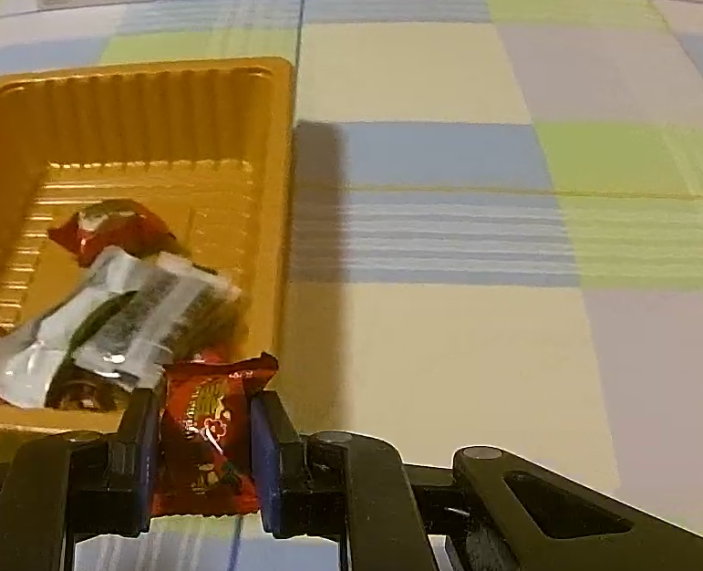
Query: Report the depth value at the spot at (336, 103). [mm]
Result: 486 millimetres from the camera.
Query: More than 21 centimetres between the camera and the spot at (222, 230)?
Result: yes
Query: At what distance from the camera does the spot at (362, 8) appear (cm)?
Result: Its depth is about 58.3 centimetres.
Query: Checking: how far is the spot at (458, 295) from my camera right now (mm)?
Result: Maybe 367 millimetres.
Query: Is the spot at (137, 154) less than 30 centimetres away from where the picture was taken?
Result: no
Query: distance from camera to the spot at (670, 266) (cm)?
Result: 37.4 centimetres.
